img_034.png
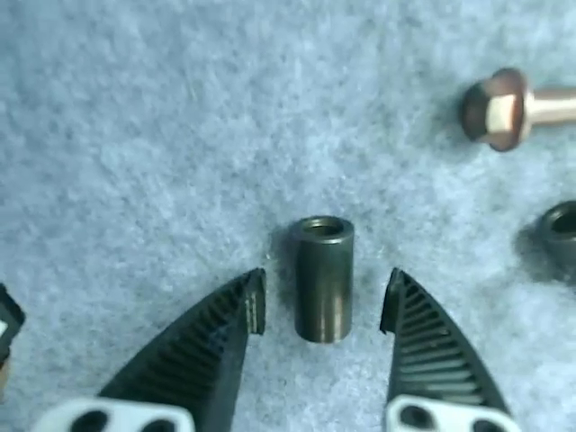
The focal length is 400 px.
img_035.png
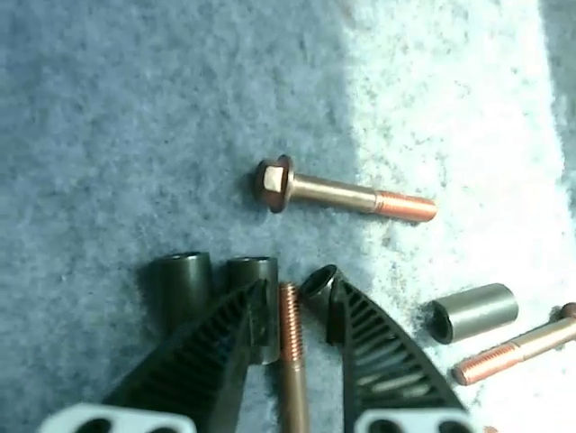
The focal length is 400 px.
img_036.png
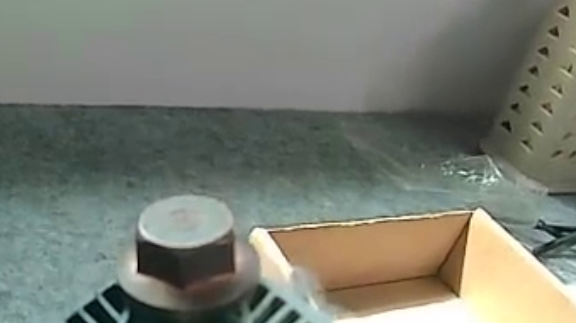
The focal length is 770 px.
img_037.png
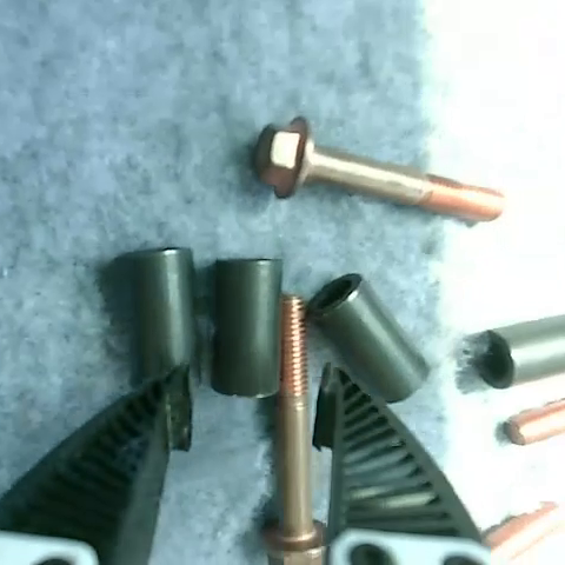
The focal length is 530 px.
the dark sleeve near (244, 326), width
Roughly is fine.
17 millimetres
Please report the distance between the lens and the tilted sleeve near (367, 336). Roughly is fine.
137 millimetres
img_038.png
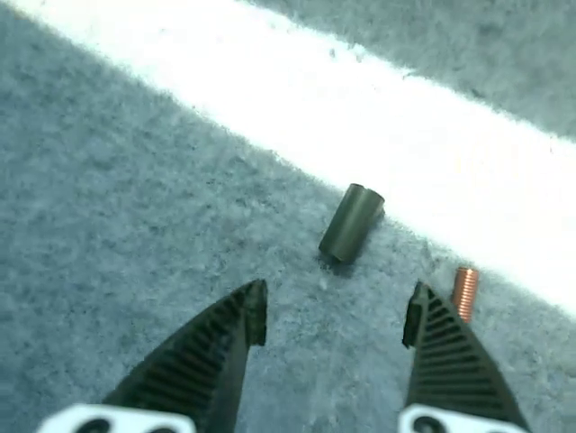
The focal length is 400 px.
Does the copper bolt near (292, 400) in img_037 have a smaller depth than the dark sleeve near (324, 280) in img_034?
no
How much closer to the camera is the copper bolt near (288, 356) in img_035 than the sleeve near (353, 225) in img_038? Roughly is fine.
35 millimetres
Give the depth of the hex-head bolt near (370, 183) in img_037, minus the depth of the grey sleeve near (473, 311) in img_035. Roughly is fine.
-21 millimetres
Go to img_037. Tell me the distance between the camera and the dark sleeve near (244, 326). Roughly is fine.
128 millimetres
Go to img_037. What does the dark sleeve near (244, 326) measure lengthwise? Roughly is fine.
34 millimetres
